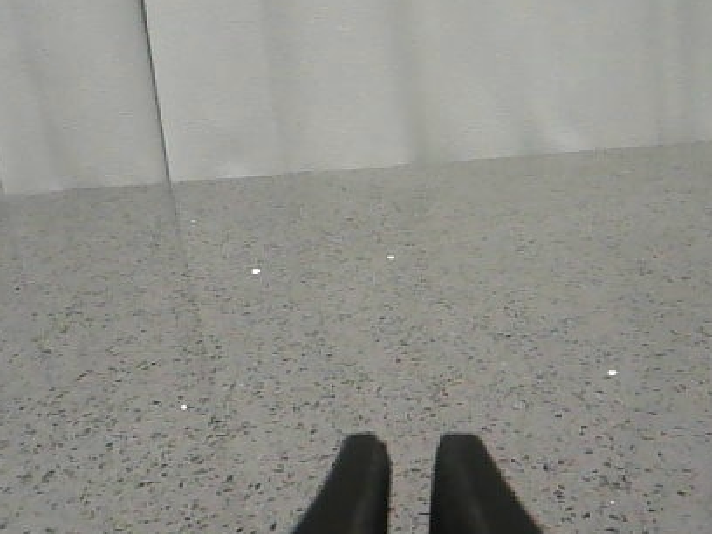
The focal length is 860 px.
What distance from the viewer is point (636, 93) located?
0.622m

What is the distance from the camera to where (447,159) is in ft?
2.116

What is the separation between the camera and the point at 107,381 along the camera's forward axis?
14.45 inches

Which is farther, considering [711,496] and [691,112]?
[691,112]

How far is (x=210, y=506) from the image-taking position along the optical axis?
0.280 m

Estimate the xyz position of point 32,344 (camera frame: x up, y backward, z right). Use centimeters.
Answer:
(-3.5, -40.9, -14.8)

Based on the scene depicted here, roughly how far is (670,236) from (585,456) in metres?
0.213

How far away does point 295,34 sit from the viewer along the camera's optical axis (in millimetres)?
605

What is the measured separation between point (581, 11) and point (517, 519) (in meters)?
0.571

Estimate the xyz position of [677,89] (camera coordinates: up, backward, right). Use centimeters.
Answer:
(13.2, -62.6, 23.9)

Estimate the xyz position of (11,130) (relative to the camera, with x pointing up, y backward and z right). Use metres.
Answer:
(0.098, -0.633, -0.244)

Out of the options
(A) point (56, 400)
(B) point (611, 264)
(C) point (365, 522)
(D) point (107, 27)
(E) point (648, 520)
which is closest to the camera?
(C) point (365, 522)

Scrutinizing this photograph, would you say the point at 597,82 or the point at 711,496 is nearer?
the point at 711,496

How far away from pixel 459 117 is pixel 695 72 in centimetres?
17.6

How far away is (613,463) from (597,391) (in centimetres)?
4.5

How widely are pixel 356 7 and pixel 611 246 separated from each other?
266mm

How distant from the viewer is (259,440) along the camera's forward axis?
12.31 inches

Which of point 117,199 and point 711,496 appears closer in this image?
point 711,496

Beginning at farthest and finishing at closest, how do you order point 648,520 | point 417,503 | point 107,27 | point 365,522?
1. point 107,27
2. point 417,503
3. point 648,520
4. point 365,522

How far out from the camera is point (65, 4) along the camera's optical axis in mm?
599

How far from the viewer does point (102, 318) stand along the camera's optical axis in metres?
0.429

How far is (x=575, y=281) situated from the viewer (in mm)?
413

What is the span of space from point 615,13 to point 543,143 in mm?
105
